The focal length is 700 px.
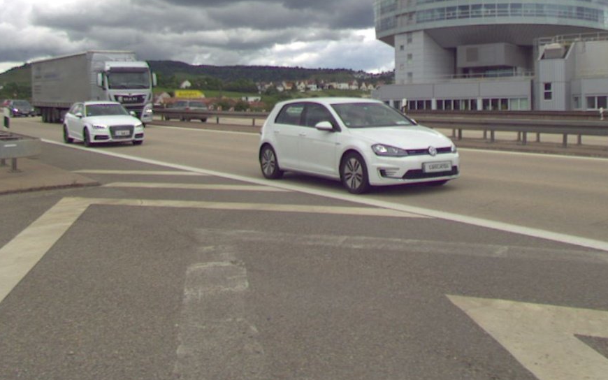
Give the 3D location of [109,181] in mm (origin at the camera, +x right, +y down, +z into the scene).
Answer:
(-3924, -181, 14463)

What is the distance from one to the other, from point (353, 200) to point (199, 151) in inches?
512

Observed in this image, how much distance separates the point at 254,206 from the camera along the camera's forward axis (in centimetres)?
1031

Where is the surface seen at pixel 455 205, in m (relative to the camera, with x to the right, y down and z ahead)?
(2.11, 0.21, 9.70)

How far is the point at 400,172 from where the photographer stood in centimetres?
1147

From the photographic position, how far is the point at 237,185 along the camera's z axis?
517 inches

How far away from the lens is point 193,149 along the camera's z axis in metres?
23.8

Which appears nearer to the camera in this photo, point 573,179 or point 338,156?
point 338,156

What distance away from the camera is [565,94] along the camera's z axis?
72169 mm

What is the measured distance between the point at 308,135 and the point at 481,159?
6.77 meters

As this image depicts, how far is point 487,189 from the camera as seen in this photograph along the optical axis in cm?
1126

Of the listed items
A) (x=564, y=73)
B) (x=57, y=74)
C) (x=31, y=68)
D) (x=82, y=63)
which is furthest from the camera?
(x=564, y=73)

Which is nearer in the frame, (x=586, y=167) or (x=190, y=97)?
(x=586, y=167)

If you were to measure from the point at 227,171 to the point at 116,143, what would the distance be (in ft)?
29.4

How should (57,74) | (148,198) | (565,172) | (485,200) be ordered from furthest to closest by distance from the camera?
(57,74) → (565,172) → (148,198) → (485,200)

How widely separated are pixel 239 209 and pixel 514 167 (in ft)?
23.7

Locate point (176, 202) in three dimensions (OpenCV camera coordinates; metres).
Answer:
(-1.95, 0.18, 11.02)

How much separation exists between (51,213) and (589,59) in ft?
243

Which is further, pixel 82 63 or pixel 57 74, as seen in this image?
pixel 57 74

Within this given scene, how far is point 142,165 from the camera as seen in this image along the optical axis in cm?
1858

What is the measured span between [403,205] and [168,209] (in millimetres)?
3469

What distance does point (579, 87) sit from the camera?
7316 centimetres

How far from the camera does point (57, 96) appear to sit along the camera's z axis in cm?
4247
